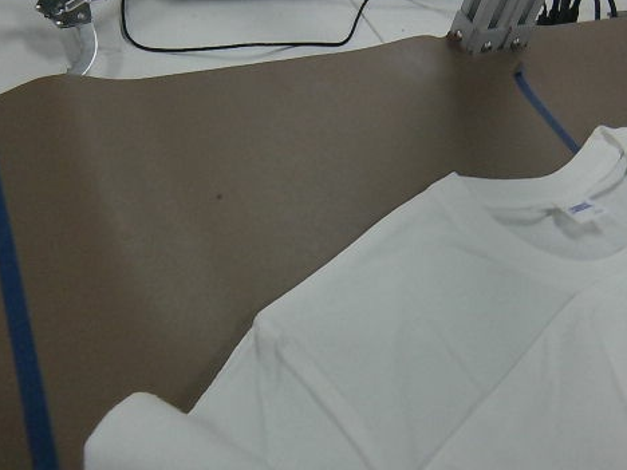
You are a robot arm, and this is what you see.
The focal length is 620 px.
I want to know how far the spot at pixel <387, 16> is from the camera.
I'd say 0.743 metres.
I want to know how far the spot at pixel <369, 418> is from the camera.
I'd say 0.312 metres.
I want to know how far the spot at pixel <182, 111> is from the camera.
I'd say 0.428 metres.
